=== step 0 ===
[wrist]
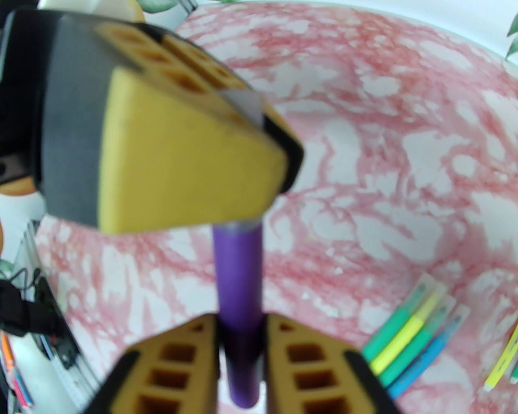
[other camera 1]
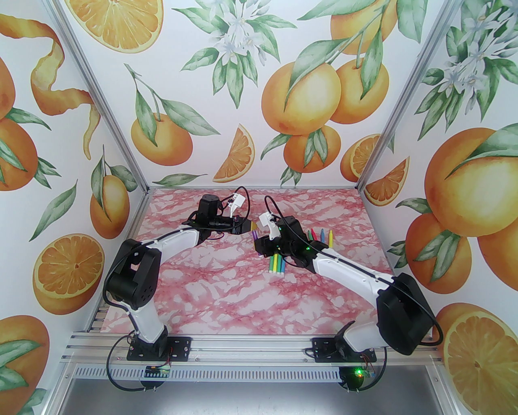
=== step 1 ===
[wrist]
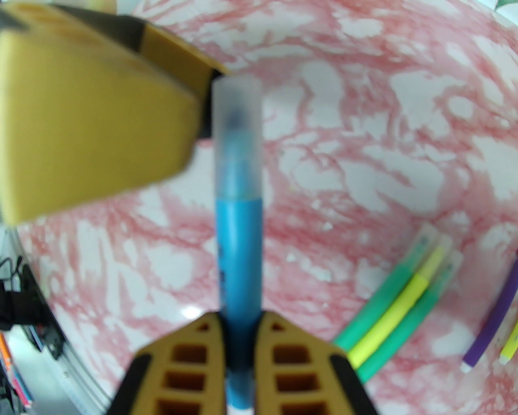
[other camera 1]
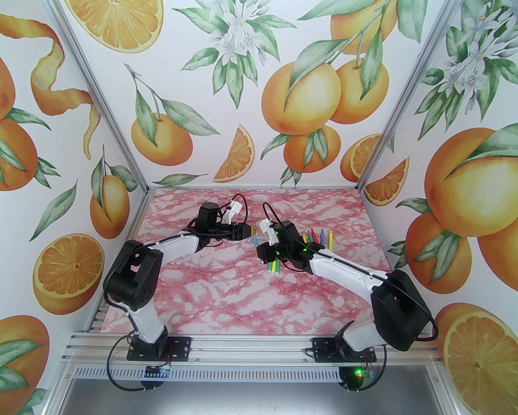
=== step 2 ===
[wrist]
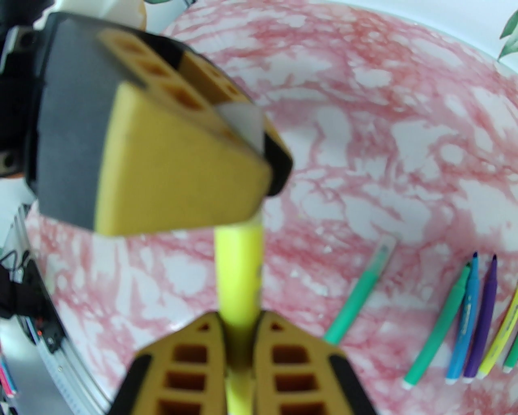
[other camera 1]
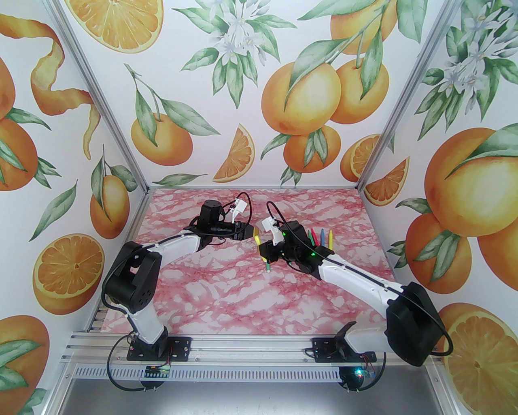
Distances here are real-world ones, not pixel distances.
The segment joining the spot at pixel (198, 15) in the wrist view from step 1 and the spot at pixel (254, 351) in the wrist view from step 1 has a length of 17 in.
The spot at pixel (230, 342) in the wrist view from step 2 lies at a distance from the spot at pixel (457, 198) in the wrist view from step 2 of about 10 in.
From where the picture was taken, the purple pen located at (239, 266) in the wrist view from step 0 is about 3 in away.
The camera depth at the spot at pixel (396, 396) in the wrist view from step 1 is 5 in.
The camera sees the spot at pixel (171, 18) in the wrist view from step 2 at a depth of 24 in.
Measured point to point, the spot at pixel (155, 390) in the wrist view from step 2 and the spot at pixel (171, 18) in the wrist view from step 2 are 31 in apart.
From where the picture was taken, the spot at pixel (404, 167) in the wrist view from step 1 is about 7 in away.
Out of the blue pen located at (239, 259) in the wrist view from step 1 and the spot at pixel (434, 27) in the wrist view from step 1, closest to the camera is the blue pen located at (239, 259) in the wrist view from step 1.
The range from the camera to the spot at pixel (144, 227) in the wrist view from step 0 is 2 in.
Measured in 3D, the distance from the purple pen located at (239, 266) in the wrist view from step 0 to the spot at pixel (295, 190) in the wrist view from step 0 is 8 in.
